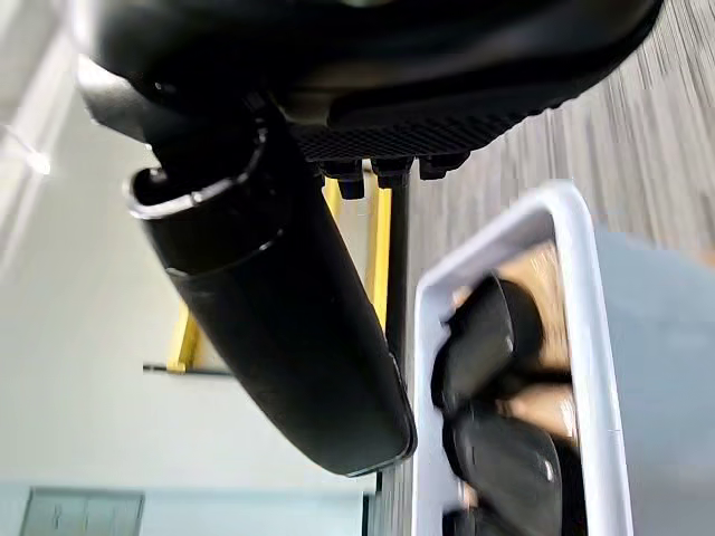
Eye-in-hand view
Depth check: is the spot at pixel (360, 146) in front of the spot at pixel (427, 173) from the camera's point of view?
Answer:
yes
Tell me the distance between the camera and the spot at pixel (507, 126). [inches]
Answer:
I'd say 2.5in.
which is nearer, the spot at pixel (697, 160) or the spot at pixel (249, 359)
Answer:
It looks like the spot at pixel (249, 359) is nearer.
Need depth of the spot at pixel (368, 367) from the camera. [inches]
Answer:
Around 2.7in.
